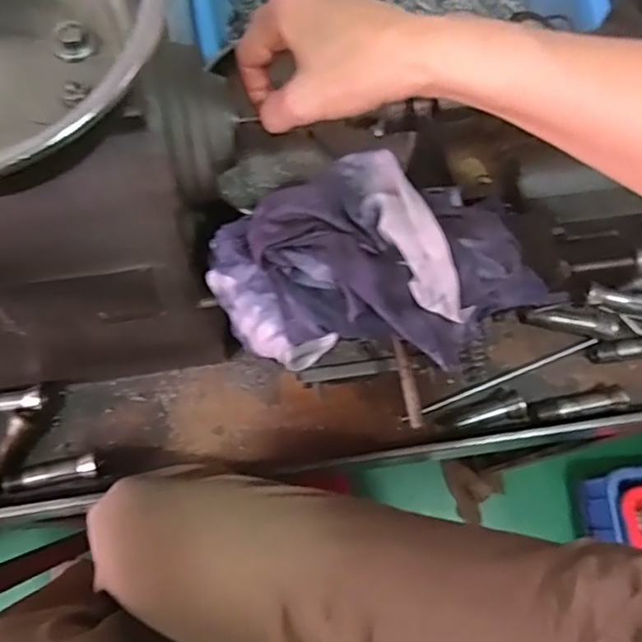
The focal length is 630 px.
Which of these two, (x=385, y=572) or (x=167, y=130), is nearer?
(x=167, y=130)

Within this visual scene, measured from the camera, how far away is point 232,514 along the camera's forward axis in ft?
1.237

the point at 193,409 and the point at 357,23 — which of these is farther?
the point at 193,409

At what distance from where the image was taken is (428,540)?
1.258 feet

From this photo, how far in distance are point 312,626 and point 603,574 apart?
0.169 meters

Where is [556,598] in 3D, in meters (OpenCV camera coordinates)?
(0.134, 0.157, 0.354)

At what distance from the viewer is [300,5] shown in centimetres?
30.6

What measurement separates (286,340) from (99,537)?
188 millimetres

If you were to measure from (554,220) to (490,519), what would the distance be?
869mm

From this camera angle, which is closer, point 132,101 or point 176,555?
point 132,101

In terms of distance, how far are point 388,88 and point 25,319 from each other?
28.3 cm

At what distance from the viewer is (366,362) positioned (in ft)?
1.227

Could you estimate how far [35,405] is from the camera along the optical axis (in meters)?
0.513

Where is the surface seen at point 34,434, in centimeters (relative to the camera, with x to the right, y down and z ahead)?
(-23.5, 9.3, 51.4)

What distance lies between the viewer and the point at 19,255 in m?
0.352

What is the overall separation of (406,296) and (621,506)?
35.79 inches

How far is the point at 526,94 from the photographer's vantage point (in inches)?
10.58

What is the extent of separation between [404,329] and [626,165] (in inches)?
5.07

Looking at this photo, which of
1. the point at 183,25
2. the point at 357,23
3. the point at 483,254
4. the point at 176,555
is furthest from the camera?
the point at 183,25

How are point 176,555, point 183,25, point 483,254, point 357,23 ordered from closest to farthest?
point 357,23
point 483,254
point 176,555
point 183,25

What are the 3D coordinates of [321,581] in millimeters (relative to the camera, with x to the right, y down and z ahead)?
(0, 148, 357)

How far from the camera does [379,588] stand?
0.352m

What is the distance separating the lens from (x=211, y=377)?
0.543 m
